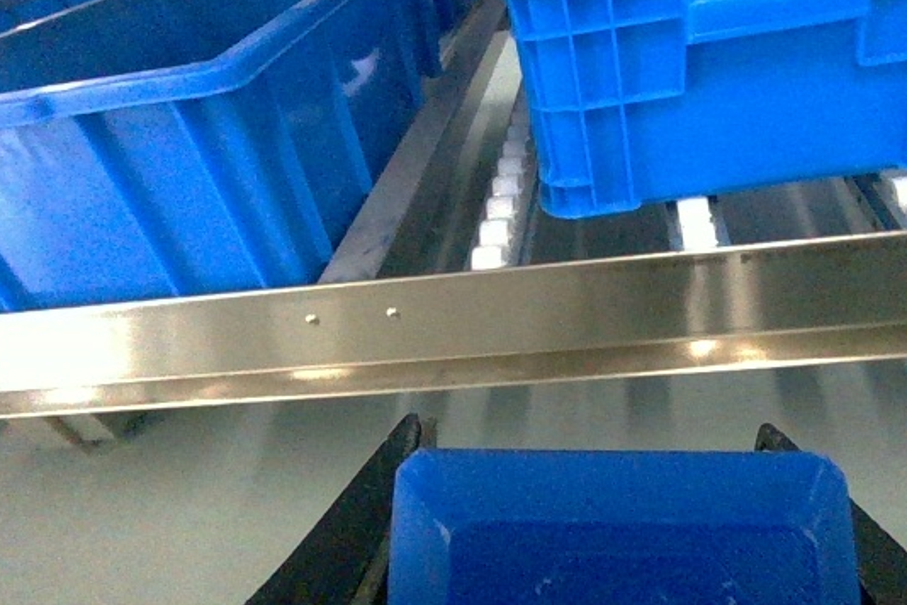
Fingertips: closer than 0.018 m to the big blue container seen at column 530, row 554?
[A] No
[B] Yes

[A]

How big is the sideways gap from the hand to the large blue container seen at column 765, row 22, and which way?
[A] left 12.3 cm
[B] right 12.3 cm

[B]

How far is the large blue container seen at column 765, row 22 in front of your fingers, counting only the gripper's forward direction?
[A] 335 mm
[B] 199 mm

[A]

